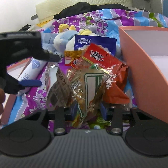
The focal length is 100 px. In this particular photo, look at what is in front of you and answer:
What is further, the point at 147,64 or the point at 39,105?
the point at 39,105

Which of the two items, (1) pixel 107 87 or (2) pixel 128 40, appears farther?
(2) pixel 128 40

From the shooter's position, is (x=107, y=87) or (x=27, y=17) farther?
(x=27, y=17)

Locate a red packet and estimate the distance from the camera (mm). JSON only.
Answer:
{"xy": [99, 56], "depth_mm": 239}

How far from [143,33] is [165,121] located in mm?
274

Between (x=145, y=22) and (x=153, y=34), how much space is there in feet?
1.00

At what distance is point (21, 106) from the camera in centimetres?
26.1

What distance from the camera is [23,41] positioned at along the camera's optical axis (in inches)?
3.77

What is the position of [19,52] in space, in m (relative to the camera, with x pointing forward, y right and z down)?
(0.104, -0.088, -0.041)

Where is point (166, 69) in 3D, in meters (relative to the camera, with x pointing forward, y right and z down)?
(0.226, 0.268, -0.044)

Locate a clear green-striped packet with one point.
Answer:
(93, 87)

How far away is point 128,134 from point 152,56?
0.35 m

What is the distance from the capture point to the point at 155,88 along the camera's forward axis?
0.318ft

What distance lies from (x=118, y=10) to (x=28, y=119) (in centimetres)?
66.8

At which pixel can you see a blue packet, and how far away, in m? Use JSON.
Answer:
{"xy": [96, 42], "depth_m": 0.243}

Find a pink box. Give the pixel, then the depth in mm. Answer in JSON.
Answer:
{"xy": [151, 80], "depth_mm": 106}

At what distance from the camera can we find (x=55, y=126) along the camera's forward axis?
0.205ft

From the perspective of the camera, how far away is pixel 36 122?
0.06m

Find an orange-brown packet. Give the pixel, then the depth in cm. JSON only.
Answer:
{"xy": [115, 85], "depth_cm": 15.2}

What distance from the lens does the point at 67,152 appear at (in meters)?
0.04

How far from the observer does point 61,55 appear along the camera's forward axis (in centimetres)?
39.6

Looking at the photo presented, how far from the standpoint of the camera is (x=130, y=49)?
178mm
